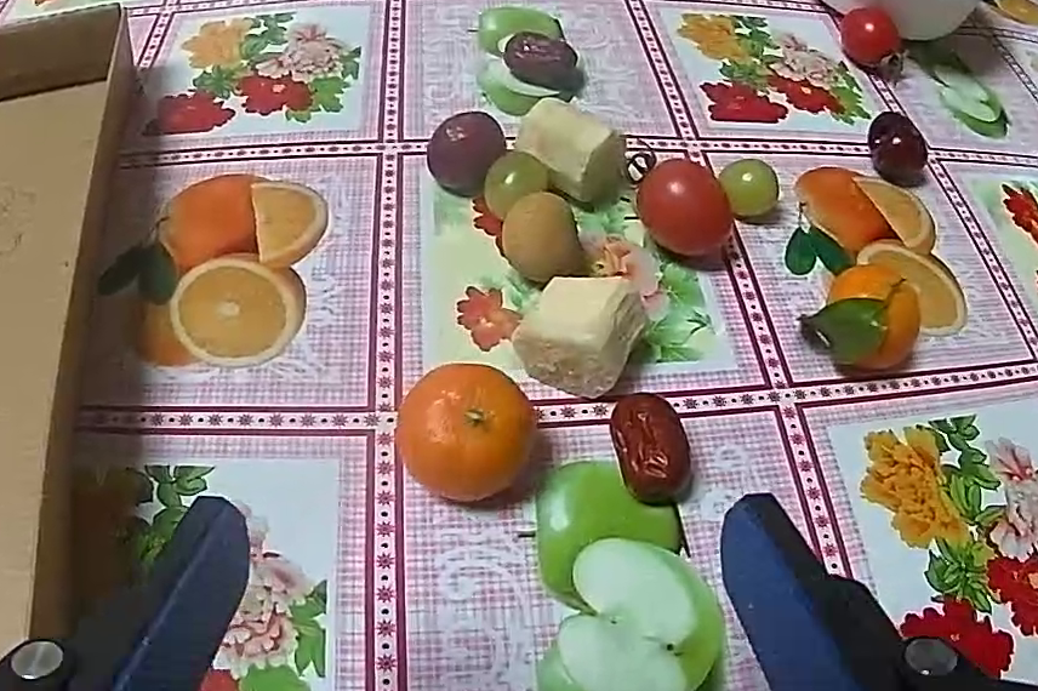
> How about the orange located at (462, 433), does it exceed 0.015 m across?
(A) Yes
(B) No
A
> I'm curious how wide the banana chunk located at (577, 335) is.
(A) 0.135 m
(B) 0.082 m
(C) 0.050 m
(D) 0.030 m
D
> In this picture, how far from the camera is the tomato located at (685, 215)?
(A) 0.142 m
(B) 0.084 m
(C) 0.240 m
C
